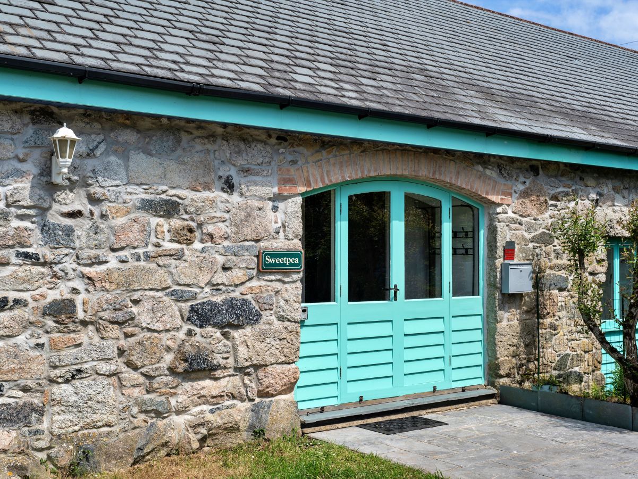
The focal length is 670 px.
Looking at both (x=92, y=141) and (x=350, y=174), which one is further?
(x=350, y=174)

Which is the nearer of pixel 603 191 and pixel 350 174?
pixel 350 174

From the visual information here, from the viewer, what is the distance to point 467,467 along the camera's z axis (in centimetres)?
536

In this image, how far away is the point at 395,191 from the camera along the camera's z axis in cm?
717

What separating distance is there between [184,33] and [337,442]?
4079 mm

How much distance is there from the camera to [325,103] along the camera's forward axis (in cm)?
604

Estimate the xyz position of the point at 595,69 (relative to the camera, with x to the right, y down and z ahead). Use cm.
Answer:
(483, -296, 1164)

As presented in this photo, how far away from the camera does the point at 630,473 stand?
17.2 ft

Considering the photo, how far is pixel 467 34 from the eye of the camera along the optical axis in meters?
10.7

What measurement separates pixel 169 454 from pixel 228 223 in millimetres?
2001

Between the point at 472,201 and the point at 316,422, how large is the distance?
318cm

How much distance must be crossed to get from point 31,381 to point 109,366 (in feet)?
1.91

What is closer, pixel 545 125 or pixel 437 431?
pixel 437 431

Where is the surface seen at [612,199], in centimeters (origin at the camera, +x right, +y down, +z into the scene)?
(390, -53, 883)

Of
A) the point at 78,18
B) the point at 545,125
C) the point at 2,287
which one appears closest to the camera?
the point at 2,287

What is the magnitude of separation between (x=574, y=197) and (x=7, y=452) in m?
6.83

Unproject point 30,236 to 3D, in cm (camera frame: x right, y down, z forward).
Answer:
(-214, -2, 493)

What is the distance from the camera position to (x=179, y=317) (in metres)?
5.59

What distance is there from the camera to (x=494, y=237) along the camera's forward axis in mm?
7776

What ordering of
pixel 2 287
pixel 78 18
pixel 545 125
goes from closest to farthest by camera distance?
1. pixel 2 287
2. pixel 78 18
3. pixel 545 125

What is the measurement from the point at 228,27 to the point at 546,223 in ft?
14.5

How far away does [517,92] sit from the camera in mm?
8849

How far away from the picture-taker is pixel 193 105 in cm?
549
